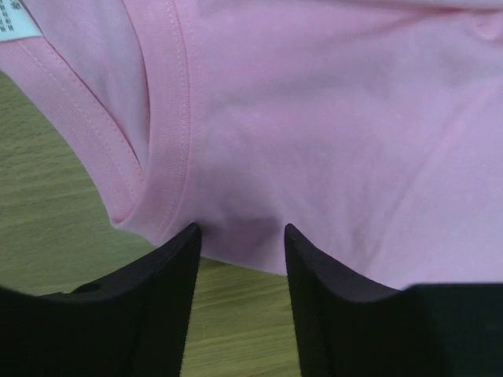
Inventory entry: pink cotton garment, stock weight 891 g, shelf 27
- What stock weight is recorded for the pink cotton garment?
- The recorded stock weight is 891 g.
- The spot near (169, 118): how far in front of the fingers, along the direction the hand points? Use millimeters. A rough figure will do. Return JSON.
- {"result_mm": 31}
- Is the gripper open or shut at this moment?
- Open
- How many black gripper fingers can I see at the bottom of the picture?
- Two
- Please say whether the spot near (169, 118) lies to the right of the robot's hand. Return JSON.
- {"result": false}
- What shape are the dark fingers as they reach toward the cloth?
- Tapered, narrowing toward the tips
